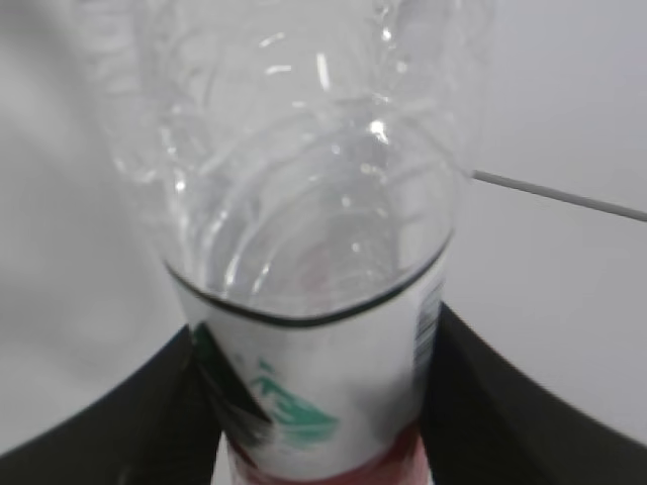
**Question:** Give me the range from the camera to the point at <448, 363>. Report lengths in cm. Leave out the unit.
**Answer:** 9.1

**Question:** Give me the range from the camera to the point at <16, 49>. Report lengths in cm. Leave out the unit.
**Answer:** 15.6

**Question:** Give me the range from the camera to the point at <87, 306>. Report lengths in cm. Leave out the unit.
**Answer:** 19.6

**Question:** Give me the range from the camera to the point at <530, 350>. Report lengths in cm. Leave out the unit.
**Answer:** 29.2

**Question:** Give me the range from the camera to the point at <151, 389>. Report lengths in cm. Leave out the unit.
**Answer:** 7.9

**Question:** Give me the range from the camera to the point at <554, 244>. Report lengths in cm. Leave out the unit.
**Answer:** 31.4

